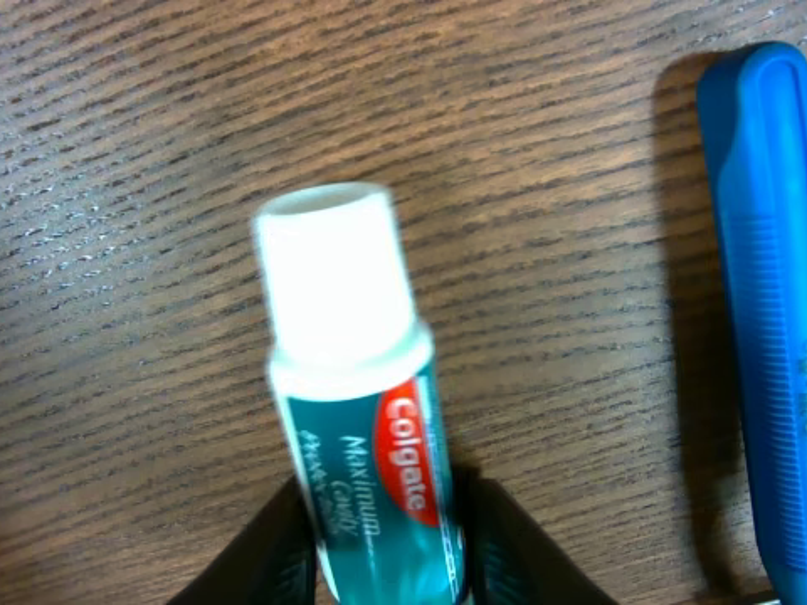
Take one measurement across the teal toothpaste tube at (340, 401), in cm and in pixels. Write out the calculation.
Actual span ≈ 2.3 cm
Edge pixels: (279, 411), (433, 388)
Apparent span = √((433 − 279)² + (411 − 388)²) = 156 px
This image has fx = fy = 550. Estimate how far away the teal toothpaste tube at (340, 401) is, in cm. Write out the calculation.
Depth = focal length × actual span / apparent span = 550 × 2.3 / 156 = 8.1 cm
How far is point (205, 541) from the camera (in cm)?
9.9
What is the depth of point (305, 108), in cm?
7.4
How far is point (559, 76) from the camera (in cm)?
7.4
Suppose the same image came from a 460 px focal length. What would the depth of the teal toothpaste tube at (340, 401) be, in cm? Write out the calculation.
Depth = focal length × actual span / apparent span = 460 × 2.3 / 156 = 6.8 cm
